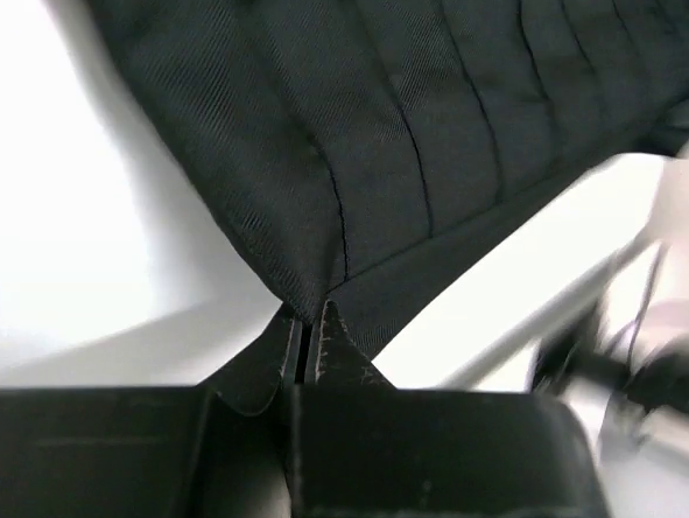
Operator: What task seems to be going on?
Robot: A gripper seems to be handling a piece of black fabric, holding it by an edge or corner.
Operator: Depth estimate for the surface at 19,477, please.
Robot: about 3 centimetres
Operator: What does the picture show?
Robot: A close-up of dark gripper fingers at a piece of black fabric with stitched lines, over a white surface with a blurry background at the right.
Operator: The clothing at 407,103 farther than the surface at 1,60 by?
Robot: about 10 centimetres
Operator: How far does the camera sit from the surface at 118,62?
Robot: about 13 centimetres
